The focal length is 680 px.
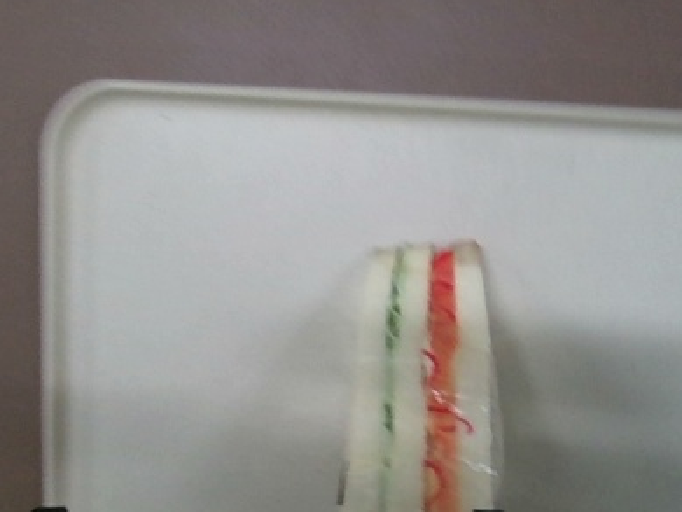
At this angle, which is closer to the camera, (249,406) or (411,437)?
(411,437)

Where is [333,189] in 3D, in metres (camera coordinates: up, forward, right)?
(0.028, 0.297, -0.004)

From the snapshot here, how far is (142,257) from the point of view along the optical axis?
1.031 ft

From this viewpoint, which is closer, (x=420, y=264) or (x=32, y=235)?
(x=420, y=264)

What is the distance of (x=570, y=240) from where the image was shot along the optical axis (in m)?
0.28

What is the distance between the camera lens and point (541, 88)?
28.1cm

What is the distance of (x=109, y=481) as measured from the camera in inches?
12.99

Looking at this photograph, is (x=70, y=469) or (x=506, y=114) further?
(x=70, y=469)

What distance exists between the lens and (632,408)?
11.29 inches

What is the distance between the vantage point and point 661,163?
276 millimetres

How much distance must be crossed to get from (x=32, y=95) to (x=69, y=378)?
0.14 meters

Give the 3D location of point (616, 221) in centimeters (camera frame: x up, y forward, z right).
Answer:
(1.4, 28.0, 11.2)

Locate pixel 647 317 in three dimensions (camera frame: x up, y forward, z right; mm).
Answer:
(-26, 282, 127)

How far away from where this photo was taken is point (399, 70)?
0.950 ft

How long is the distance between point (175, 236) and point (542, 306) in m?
0.17

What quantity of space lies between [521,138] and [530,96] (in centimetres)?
1.7

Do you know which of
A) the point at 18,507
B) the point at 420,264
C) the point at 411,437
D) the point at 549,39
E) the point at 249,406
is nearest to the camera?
the point at 411,437

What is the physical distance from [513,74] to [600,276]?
91 millimetres

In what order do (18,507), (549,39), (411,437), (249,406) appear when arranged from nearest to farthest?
(411,437) < (549,39) < (249,406) < (18,507)

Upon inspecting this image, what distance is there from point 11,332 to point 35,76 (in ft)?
0.41

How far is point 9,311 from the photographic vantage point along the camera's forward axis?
0.33m

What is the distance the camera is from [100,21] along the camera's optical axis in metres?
0.31

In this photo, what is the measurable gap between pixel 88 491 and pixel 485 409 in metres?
0.22
